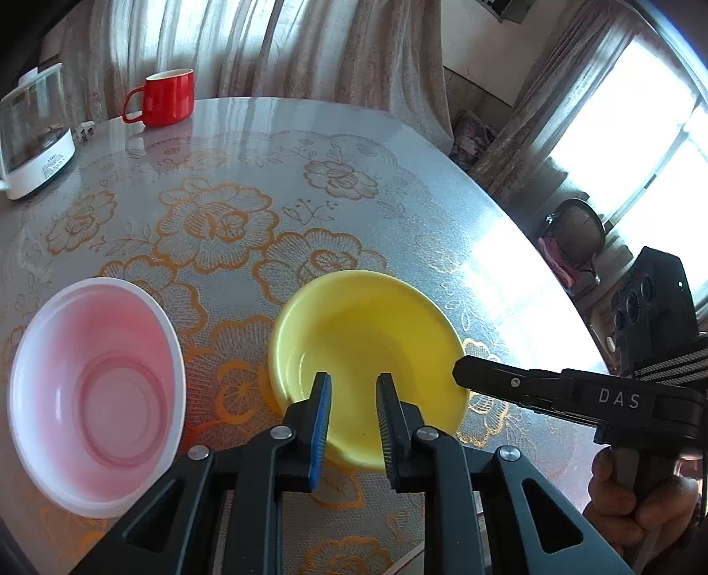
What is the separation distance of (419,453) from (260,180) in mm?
277

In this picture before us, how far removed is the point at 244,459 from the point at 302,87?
63.38 inches

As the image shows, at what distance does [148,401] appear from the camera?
0.387 feet

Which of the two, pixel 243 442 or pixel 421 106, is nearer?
pixel 243 442

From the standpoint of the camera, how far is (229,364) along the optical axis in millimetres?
150

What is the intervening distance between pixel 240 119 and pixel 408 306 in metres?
0.39

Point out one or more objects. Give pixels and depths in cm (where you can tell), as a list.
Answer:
- red mug (171,97)
- yellow bowl (372,336): 17.9 cm

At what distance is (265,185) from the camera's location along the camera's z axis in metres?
0.25

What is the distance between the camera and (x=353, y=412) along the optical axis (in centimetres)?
15.4

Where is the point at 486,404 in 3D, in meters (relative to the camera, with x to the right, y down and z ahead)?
(0.108, 0.077, 0.191)

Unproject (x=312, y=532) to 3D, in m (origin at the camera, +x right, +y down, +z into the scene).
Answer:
(-0.022, 0.123, 0.111)

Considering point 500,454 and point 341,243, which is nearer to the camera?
point 500,454

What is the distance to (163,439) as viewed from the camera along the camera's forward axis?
0.365 feet

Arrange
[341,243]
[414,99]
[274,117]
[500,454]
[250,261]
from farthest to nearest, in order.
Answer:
[414,99] > [274,117] > [341,243] > [250,261] > [500,454]

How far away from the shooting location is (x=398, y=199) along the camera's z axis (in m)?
0.31

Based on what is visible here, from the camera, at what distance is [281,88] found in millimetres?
1087

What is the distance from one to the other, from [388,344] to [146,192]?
0.27 metres

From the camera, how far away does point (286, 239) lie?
0.22 metres
